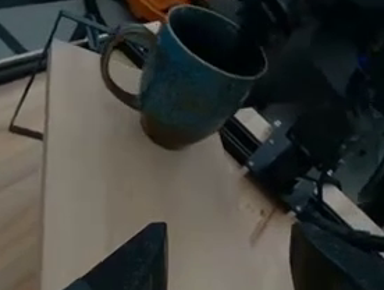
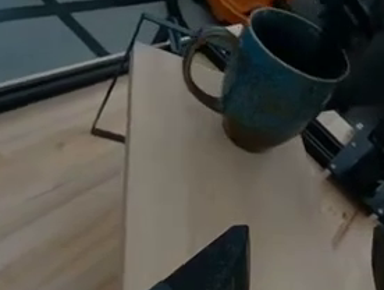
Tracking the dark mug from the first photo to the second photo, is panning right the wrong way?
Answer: no
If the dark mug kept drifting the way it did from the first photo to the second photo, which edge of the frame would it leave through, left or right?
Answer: right
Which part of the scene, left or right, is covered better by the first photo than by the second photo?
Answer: right
